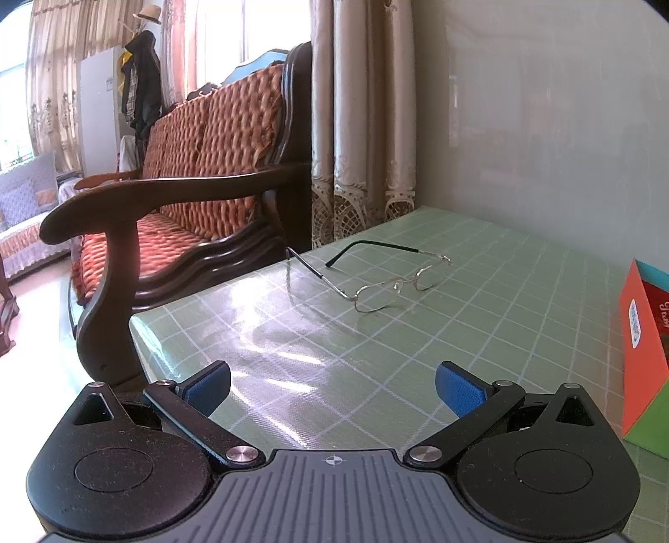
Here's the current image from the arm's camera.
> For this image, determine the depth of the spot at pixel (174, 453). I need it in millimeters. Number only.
55
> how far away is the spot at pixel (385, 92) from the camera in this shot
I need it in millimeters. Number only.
515
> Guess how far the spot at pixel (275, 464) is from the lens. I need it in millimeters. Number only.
57
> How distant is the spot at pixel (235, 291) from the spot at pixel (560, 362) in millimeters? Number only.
289
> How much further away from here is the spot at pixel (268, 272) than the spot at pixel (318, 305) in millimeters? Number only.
53
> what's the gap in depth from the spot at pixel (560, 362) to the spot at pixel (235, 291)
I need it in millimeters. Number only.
95
